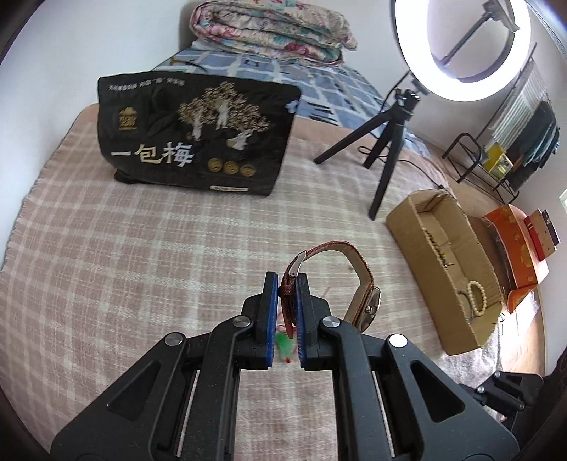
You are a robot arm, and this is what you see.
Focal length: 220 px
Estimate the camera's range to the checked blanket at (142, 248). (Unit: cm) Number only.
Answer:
20.0
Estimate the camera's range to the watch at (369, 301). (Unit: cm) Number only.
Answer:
11.0
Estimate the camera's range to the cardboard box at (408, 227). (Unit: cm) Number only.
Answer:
27.6
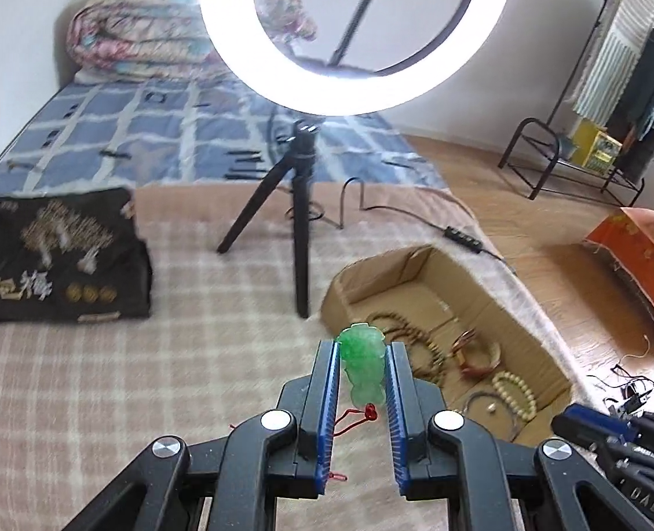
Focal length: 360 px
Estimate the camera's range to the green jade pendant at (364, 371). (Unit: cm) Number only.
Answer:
11.4
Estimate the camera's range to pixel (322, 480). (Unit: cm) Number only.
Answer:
6.7
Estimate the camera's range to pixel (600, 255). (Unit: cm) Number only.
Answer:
137.8
